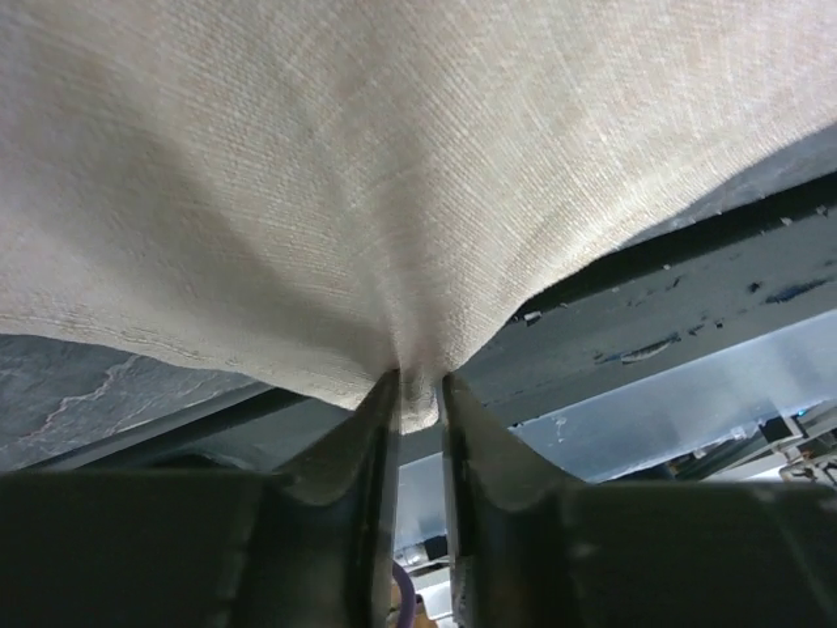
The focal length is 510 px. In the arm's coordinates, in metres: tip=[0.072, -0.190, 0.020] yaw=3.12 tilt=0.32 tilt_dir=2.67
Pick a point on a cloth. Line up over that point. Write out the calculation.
Cloth: at (309, 196)
Where the gripper would land: (420, 380)
Gap right in the image ≈ -0.016 m
Gap up in the image ≈ 0.060 m
Image right, in the arm's axes = (cos(yaw), sin(yaw)) = (cos(3.12), sin(3.12)) = (-1.000, 0.022)
Image up, in the arm's axes = (-sin(yaw), cos(yaw)) = (-0.022, -1.000)
Move = gap right × image right + gap up × image up = -0.016 × (-1.000, 0.022) + 0.060 × (-0.022, -1.000) = (0.015, -0.060) m
Target = tip + move = (0.072, -0.190) + (0.015, -0.060) = (0.087, -0.250) m
Length of the move = √(0.015² + (-0.060)²) = 0.062 m
Lined up to begin with (within 0.02 m)? 0.062 ≥ 0.02, so no
